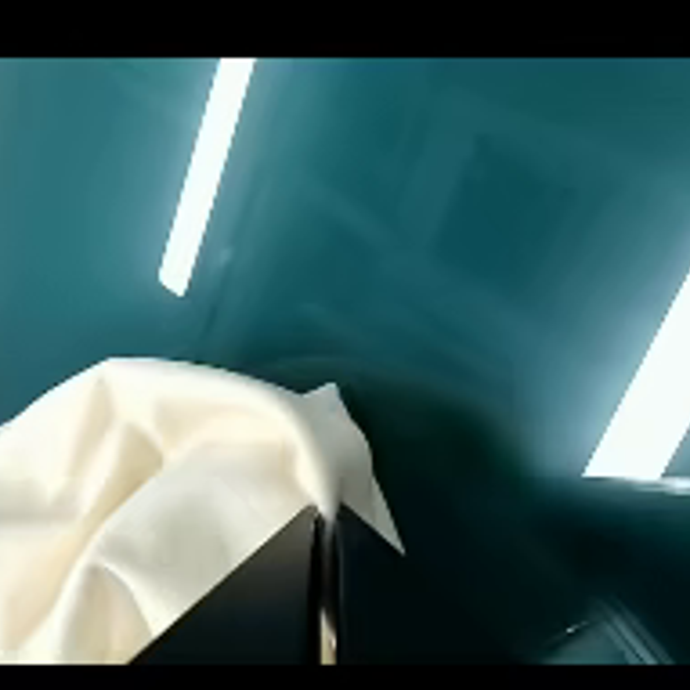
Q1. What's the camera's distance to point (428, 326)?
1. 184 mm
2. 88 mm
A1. 1

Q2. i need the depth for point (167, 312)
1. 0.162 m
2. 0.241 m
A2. 2

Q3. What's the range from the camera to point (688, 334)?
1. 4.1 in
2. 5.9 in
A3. 2

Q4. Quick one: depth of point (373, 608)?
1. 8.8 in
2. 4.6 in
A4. 2

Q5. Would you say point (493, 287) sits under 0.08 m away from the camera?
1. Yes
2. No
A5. 2

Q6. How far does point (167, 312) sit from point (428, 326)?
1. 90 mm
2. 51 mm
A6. 1

